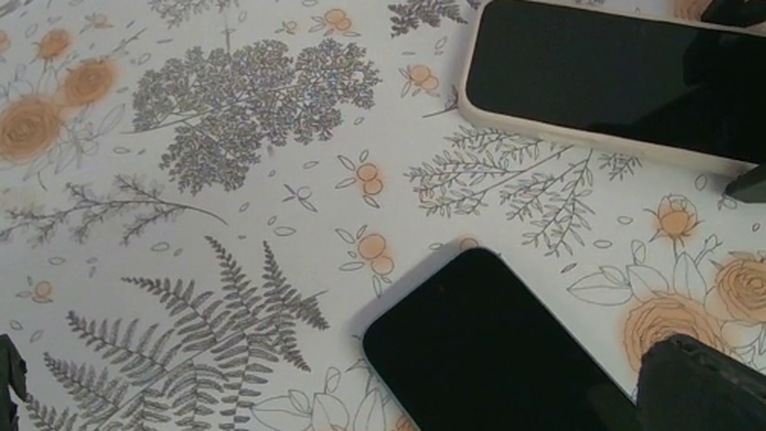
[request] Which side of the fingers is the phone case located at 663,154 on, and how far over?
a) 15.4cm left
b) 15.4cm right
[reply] b
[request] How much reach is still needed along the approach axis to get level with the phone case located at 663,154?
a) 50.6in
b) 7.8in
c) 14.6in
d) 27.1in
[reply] b
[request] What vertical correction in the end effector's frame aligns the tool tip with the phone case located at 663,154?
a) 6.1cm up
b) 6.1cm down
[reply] b
